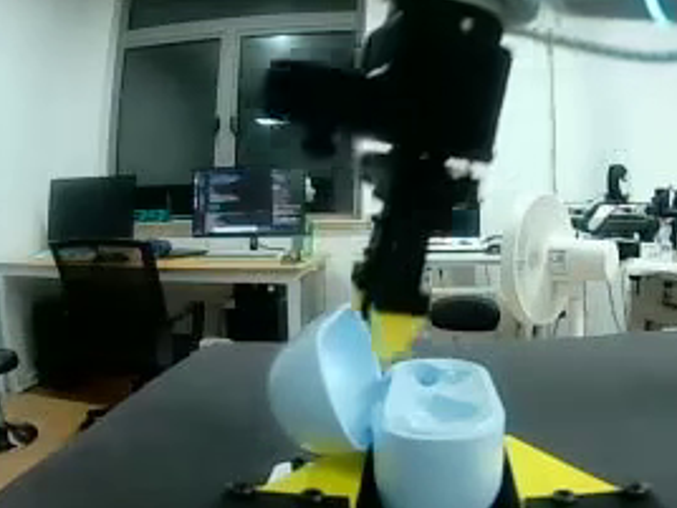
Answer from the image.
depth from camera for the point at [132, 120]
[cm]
309 cm
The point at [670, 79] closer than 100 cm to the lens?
Nope
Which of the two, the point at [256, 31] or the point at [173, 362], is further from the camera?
The point at [256, 31]
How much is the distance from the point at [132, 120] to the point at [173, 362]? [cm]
192 cm
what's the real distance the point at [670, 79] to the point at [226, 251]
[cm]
255 cm
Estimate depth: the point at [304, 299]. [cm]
235 cm
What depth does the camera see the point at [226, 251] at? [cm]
255 cm
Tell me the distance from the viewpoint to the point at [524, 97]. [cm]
265 cm
